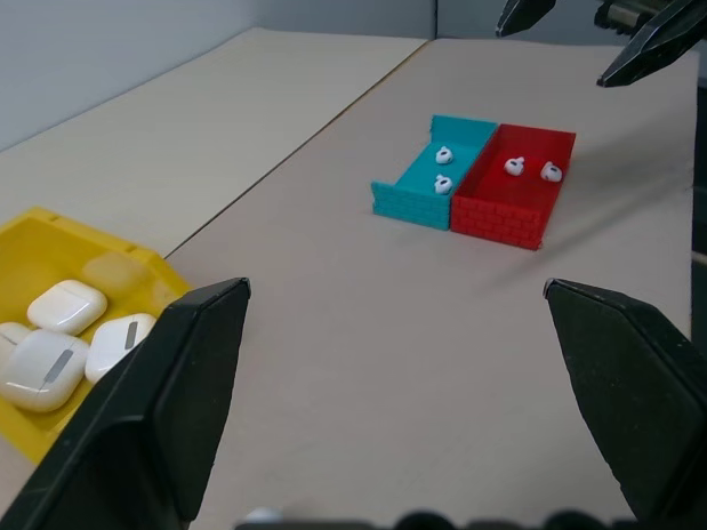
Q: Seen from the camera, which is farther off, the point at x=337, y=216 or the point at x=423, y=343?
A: The point at x=337, y=216, by depth.
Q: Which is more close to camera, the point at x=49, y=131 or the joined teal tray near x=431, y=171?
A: The joined teal tray near x=431, y=171 is nearer the lens.
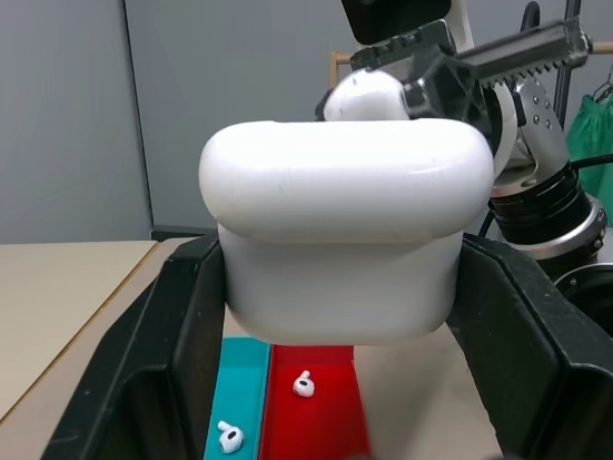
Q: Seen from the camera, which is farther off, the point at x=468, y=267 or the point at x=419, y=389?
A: The point at x=419, y=389, by depth.
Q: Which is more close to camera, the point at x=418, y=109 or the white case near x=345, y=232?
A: The white case near x=345, y=232 is nearer the lens.
